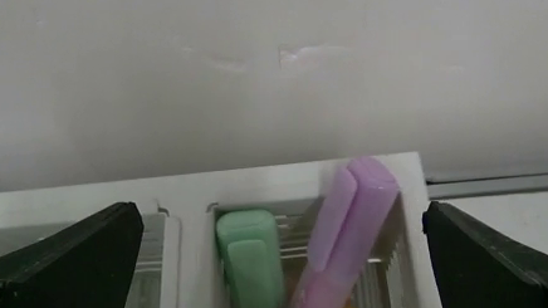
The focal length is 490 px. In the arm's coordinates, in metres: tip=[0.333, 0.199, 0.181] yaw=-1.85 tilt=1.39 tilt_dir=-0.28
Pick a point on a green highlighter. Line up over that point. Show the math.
Green highlighter: pixel (245, 231)
Where the gripper would land: (293, 270)
Gap right in the image ≈ -0.017 m
Gap up in the image ≈ 0.009 m
Image right, in the arm's axes = (cos(yaw), sin(yaw)) = (cos(-1.85), sin(-1.85)) = (-0.276, -0.961)
Image up, in the arm's axes = (-sin(yaw), cos(yaw)) = (0.961, -0.276)
Move = gap right · image right + gap up · image up = -0.017 · (-0.276, -0.961) + 0.009 · (0.961, -0.276) = (0.013, 0.014) m
Target = tip + move = (0.333, 0.199) + (0.013, 0.014) = (0.346, 0.213) m
Distance to move = √(0.013² + 0.014²) = 0.019 m
Lined up to begin with (within 0.02 m)? 0.019 < 0.02, so yes
